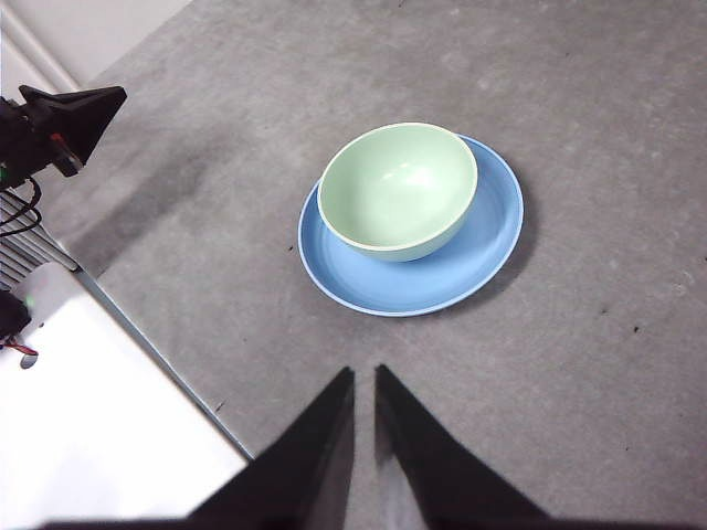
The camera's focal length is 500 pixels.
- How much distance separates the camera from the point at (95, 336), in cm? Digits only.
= 48.7
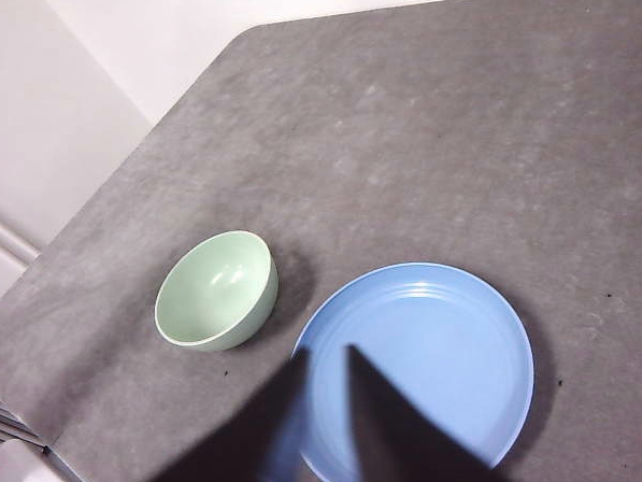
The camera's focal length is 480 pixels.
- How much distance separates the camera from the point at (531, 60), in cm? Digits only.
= 57.4
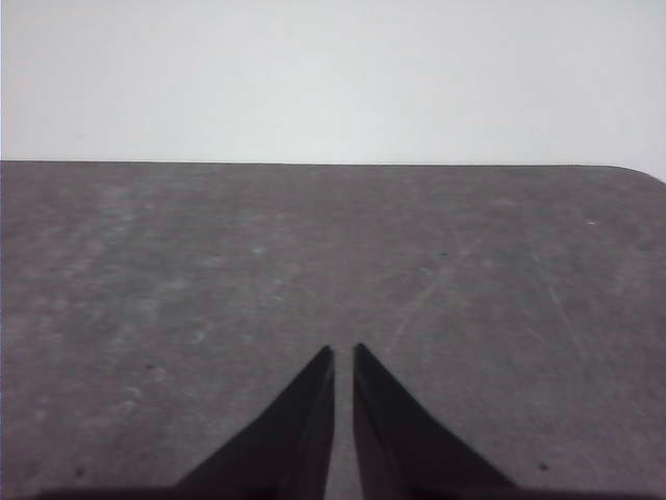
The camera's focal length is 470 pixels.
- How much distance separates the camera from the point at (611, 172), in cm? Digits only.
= 73.1
